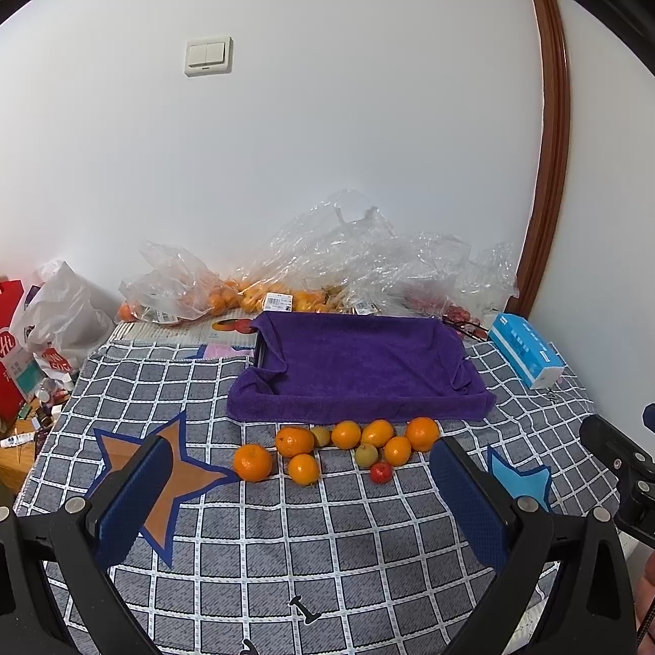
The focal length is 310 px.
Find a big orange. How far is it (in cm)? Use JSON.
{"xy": [252, 462], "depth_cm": 29.5}
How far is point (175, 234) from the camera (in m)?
0.568
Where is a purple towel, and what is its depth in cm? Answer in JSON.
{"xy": [328, 369], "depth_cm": 45.6}
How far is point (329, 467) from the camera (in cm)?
32.4
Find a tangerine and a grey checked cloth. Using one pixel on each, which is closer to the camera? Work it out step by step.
Tangerine: at (291, 442), depth: about 31.6 cm
Grey checked cloth: at (378, 565), depth: about 22.8 cm
Compare the depths: 22.8 < 31.6
Answer: grey checked cloth
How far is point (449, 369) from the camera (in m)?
0.456
